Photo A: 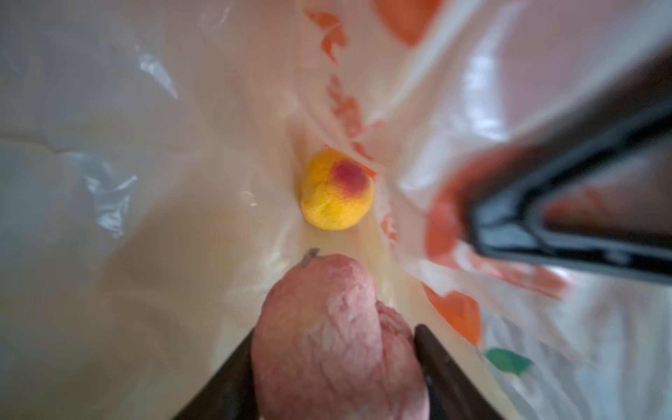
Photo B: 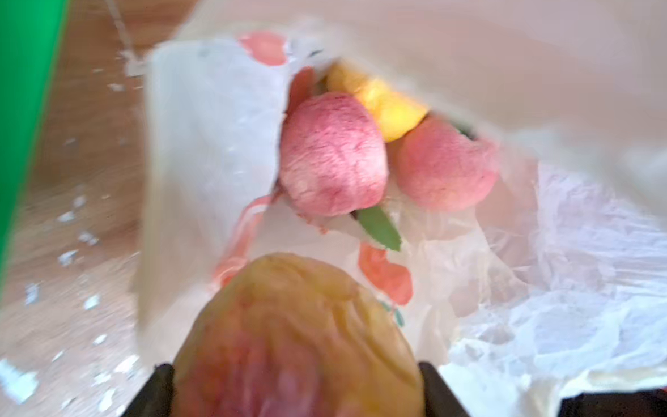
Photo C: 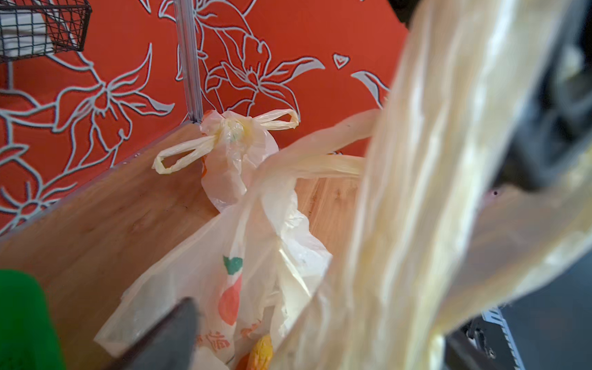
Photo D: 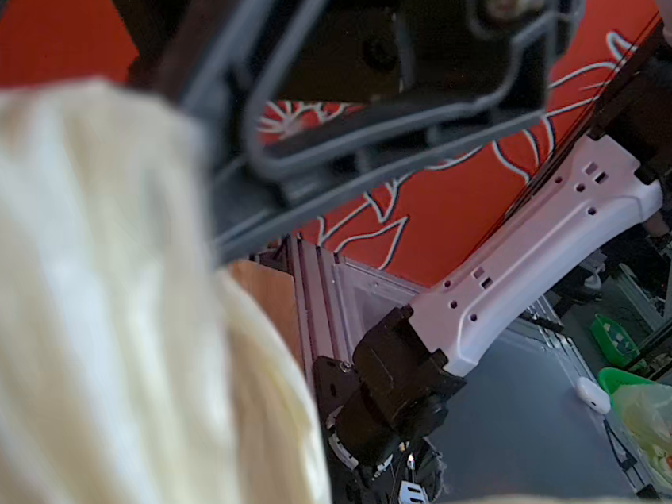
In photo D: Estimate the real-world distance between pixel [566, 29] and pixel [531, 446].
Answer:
Around 66 centimetres.
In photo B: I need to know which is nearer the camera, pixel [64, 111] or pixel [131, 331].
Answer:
Pixel [64, 111].
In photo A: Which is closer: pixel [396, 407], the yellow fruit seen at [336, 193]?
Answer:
Pixel [396, 407].
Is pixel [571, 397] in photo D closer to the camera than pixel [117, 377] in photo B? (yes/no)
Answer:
No.
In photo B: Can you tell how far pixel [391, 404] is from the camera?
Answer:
Around 9 centimetres.
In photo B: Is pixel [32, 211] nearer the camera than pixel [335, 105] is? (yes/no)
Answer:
Yes.
